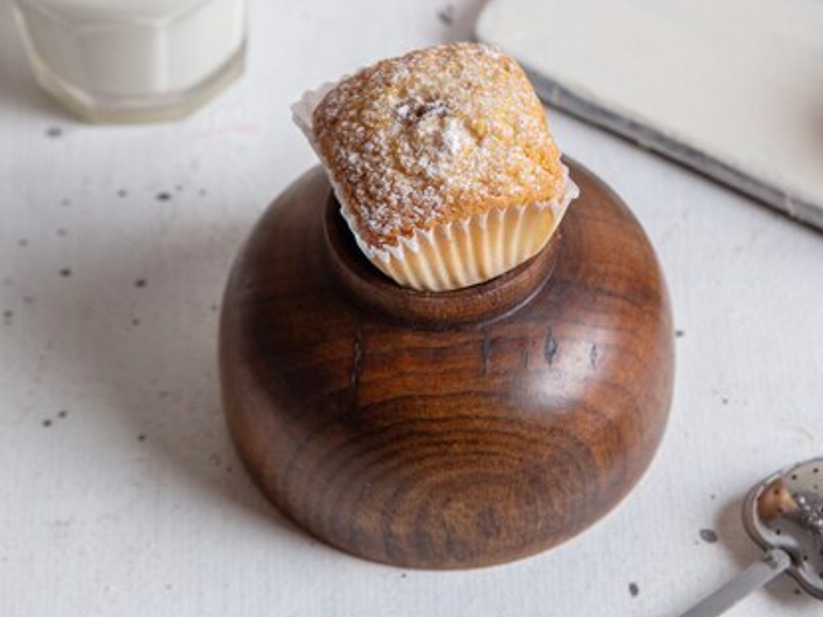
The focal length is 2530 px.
Input: I wonder if pixel [223, 100] is further away from the camera than the dark wooden bowl rim.
Output: yes
Input: How far is pixel [643, 38] from where the picture was taken? No need to be exact. Write numbers in words.
Output: eight hundred fourteen millimetres
Input: Which is closer to where the photo was taken from, pixel [647, 2] or the fluted paper liner at pixel [453, 239]?
Output: the fluted paper liner at pixel [453, 239]
Input: Along the viewing direction, how far away is the wooden bowl? No need to be exact. Write numbers in words.
Output: six hundred forty-two millimetres
Input: Depth reading at the muffin at pixel [441, 163]? No need to be exact. Write numbers in words.
Output: six hundred twenty millimetres
Input: What is the Euclidean distance between the wooden bowl at pixel [447, 383] and the fluted paper liner at pixel [453, 239]? No need to be exact. Write numbers in words.
Output: forty millimetres
